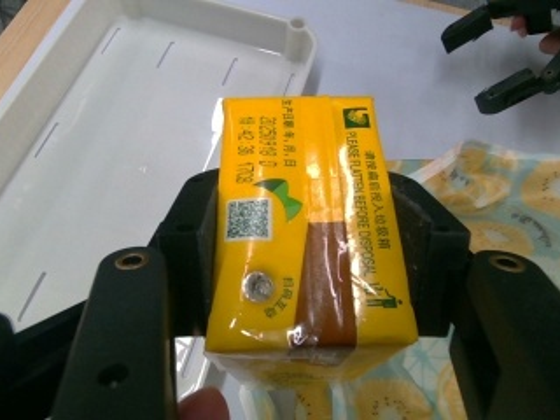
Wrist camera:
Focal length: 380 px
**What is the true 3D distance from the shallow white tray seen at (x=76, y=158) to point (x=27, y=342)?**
Just about 27.7 cm.

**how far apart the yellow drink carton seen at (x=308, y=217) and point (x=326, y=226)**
0.5 cm or so.

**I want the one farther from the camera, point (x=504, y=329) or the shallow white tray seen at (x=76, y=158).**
The shallow white tray seen at (x=76, y=158) sits farther back.

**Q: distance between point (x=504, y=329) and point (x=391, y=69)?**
Around 34.4 cm.

